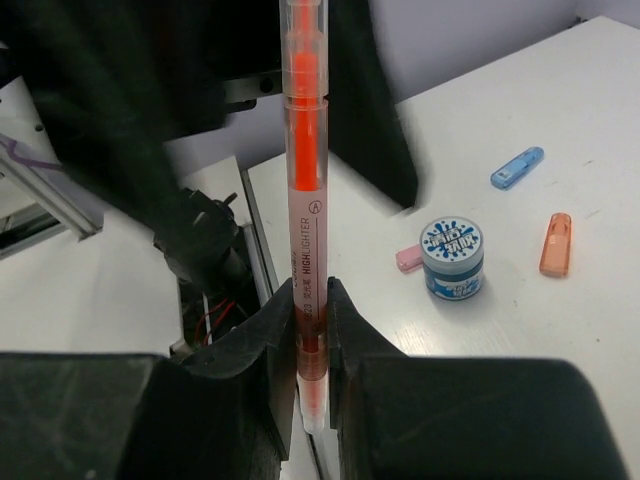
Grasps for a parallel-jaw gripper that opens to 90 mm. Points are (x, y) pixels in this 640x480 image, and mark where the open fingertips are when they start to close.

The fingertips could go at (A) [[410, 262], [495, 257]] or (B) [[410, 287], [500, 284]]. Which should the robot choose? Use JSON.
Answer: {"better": "A", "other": "slips"}

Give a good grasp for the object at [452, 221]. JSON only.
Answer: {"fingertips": [[412, 260], [493, 255]]}

